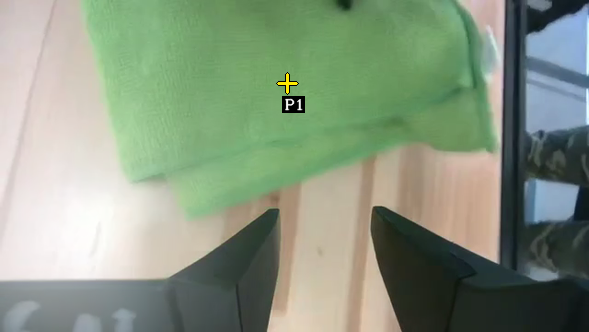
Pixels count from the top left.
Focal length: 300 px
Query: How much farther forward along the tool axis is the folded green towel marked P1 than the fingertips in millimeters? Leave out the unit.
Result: 63
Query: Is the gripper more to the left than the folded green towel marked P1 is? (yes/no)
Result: no
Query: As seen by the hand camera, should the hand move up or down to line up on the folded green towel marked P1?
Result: up
